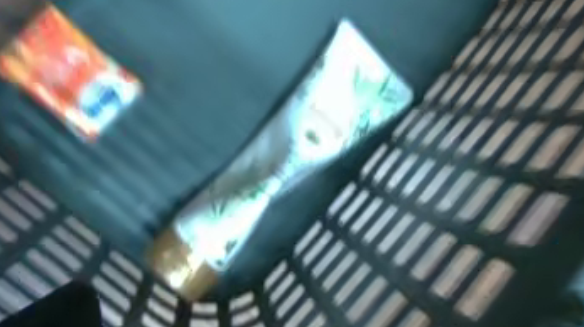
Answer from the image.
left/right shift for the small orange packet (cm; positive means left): 17
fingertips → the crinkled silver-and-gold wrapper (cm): 27
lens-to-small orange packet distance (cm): 34
